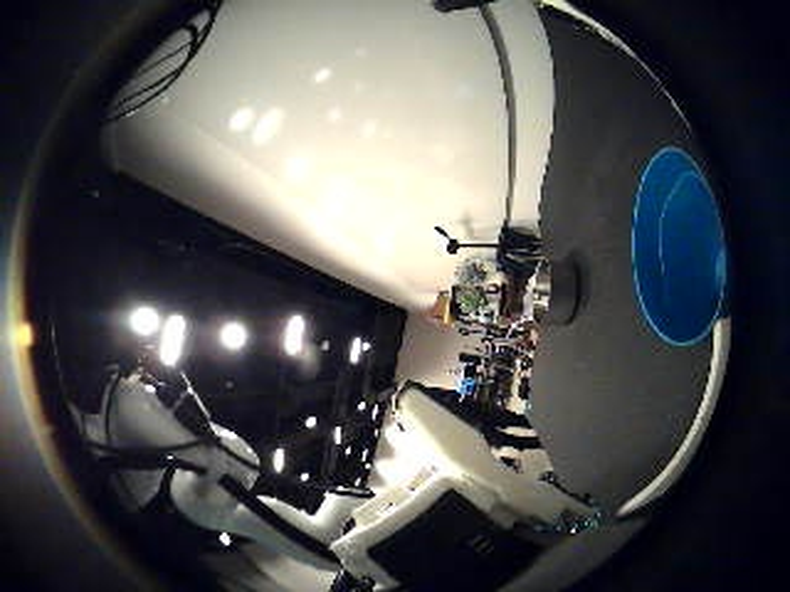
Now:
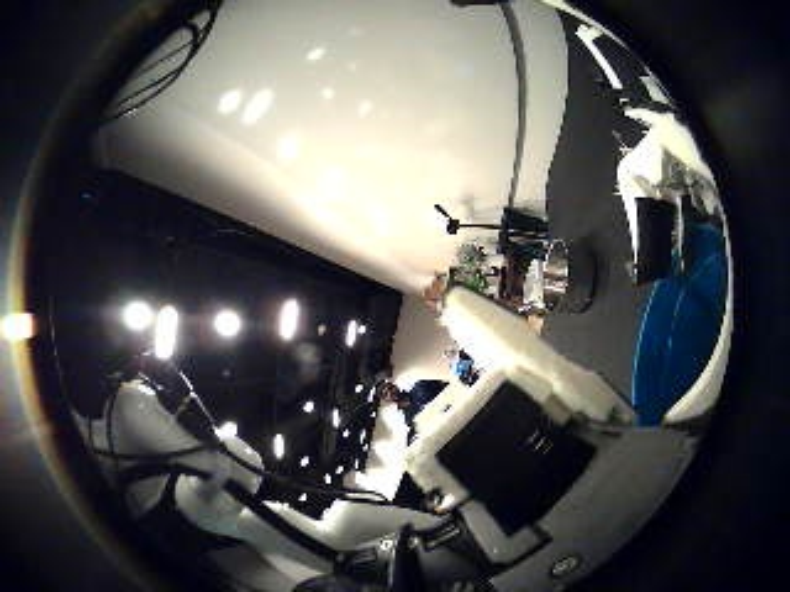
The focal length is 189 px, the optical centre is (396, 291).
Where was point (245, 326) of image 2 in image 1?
[250, 340]
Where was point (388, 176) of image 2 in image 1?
[389, 199]
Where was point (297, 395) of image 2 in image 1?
[299, 410]
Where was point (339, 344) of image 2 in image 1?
[342, 361]
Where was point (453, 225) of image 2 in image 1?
[452, 245]
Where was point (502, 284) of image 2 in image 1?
[501, 302]
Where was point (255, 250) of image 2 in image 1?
[262, 265]
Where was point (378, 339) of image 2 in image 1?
[382, 357]
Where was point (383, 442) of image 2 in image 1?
[385, 461]
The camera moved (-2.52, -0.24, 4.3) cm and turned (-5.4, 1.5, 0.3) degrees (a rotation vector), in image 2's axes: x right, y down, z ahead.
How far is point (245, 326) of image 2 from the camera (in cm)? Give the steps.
Same point in image 1: (250, 340)
Lens distortion: too large to triangulate
Depth ≈ 237.2 cm
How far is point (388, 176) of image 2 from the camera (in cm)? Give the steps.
Same point in image 1: (389, 199)
Lens distortion: too large to triangulate
Depth ≈ 95.0 cm
